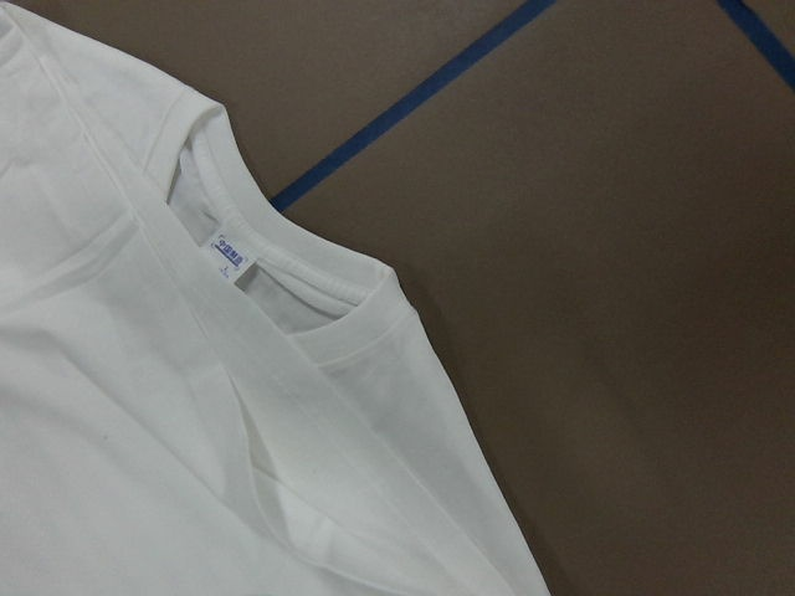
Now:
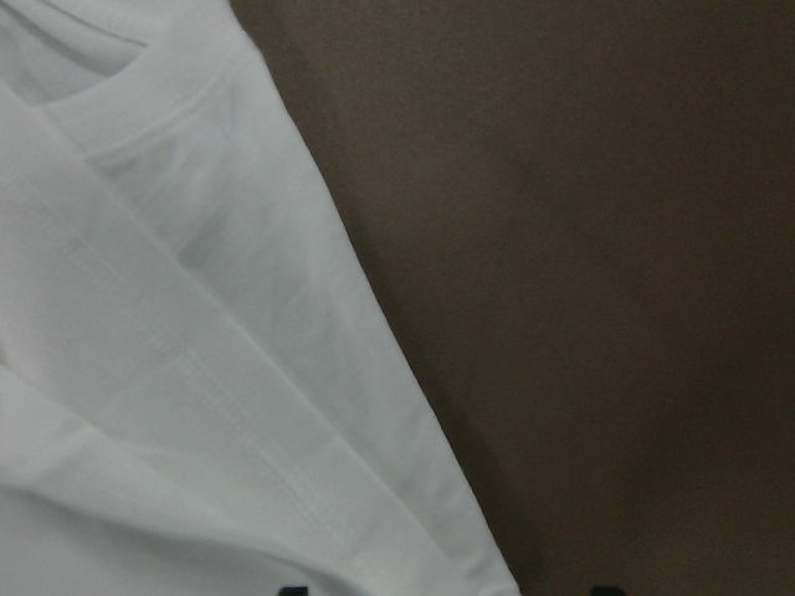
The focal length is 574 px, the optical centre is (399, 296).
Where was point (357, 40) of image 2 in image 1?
[472, 305]
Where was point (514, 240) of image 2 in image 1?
[564, 427]
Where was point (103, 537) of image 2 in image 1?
[335, 578]
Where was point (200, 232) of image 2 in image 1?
[384, 413]
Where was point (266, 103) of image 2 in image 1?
[421, 342]
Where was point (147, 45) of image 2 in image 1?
[353, 305]
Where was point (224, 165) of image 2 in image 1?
[397, 376]
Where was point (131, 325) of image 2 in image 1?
[347, 464]
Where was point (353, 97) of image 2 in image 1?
[470, 338]
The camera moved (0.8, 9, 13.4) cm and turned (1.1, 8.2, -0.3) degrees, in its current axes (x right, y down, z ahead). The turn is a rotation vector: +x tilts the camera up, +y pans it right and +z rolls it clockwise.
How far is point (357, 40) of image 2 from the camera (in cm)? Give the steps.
Match in image 1: (472, 305)
Lens distortion: small
With the camera's turn undone = (472, 305) rotated by (-1.1, -8.2, 0.3) degrees = (389, 316)
Disparity in y = 316 − 40 = 276 px
Pixels from centre = 316 − 296 = 20 px
Depth = (focal length × move down − pixels from centre × move ahead) ÷ disparity = (574 × 9 − 20 × 13.4) ÷ 276 = (5166 − 268) ÷ 276 = 4898 ÷ 276 = 17.7 cm
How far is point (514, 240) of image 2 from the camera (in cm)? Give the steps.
Match in image 1: (564, 427)
Lens distortion: small
With the camera's turn undone = (564, 427) rotated by (-1.1, -8.2, 0.3) degrees = (478, 435)
Disparity in y = 435 − 240 = 195 px
Pixels from centre = 435 − 296 = 139 px
Depth = (focal length × move down − pixels from centre × move ahead) ÷ disparity = (574 × 9 − 139 × 13.4) ÷ 195 = (5166 − 1862.6) ÷ 195 = 3303.4 ÷ 195 = 16.9 cm
